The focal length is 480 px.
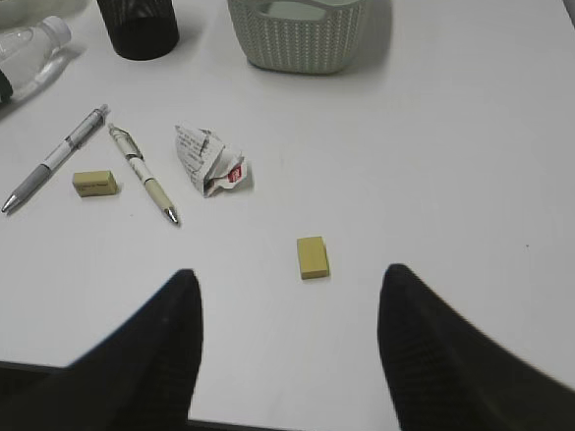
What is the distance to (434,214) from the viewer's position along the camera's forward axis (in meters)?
0.41

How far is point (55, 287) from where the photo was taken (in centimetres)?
38.2

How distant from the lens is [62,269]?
1.285 feet

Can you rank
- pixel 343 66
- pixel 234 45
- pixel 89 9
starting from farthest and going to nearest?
pixel 89 9, pixel 234 45, pixel 343 66

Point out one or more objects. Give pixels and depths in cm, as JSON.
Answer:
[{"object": "waste paper", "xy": [210, 160], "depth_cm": 42.0}, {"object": "basket", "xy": [295, 26], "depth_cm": 47.0}]

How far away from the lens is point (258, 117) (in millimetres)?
489

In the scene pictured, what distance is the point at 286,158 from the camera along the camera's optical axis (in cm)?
45.4

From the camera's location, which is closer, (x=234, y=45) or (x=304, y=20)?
(x=304, y=20)

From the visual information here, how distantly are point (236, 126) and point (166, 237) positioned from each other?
14.2cm

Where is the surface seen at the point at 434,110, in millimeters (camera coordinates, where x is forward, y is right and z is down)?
(485, 149, -107)

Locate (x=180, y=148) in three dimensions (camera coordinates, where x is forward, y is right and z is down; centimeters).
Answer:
(44.1, -9.8, -6.1)

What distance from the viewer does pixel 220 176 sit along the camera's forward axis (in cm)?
43.0

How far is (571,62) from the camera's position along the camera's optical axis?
20.53 inches

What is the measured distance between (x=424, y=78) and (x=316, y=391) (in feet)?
1.15

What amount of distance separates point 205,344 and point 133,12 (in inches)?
14.21

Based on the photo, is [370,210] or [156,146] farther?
[156,146]

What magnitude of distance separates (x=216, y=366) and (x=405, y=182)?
0.739 feet

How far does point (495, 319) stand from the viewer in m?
0.35
